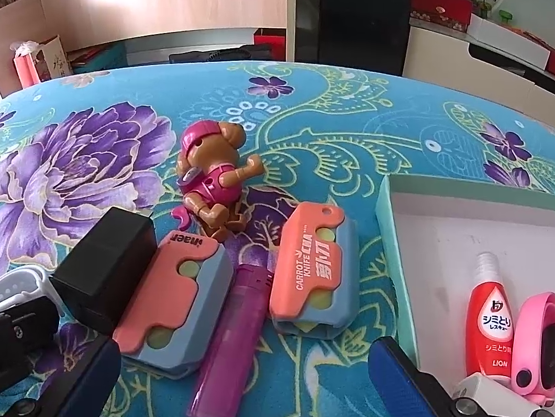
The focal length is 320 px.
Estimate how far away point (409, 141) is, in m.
0.23
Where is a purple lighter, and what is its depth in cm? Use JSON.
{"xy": [227, 364], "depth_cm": 13.0}
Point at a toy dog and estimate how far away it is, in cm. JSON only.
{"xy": [210, 174], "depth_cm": 18.1}
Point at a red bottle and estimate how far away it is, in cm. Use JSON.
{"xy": [489, 329], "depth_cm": 11.3}
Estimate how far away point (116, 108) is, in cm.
28.3
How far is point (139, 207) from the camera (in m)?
0.20
